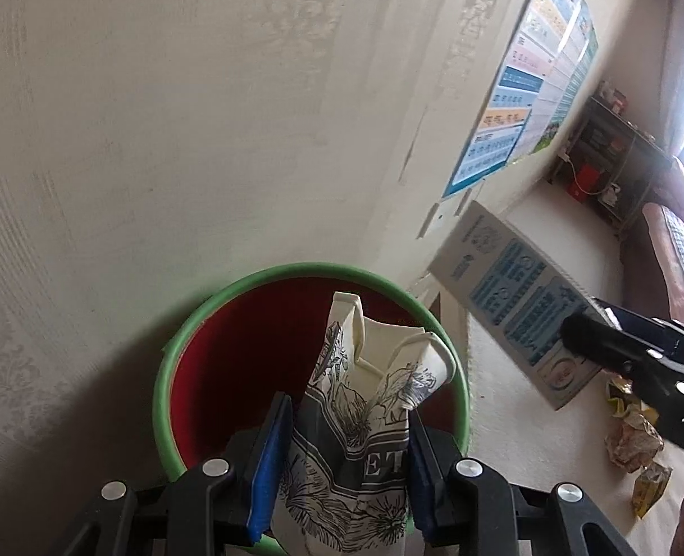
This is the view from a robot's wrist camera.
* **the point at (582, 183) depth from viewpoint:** 190.5cm
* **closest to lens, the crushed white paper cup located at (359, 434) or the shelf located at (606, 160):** the crushed white paper cup
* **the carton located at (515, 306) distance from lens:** 15.9cm
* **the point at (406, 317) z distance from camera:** 30.3cm
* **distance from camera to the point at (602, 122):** 171.6cm
